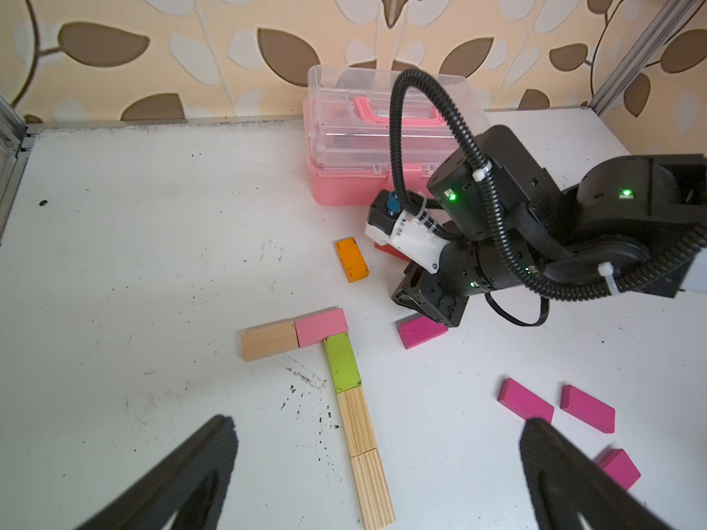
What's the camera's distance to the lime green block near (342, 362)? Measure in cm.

33.9 cm

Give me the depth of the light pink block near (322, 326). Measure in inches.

14.1 in

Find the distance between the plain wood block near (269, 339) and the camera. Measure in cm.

34.6 cm

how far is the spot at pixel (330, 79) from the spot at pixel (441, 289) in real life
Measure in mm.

303 mm

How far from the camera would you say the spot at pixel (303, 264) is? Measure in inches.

16.1 in

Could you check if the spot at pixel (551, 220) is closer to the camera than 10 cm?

No

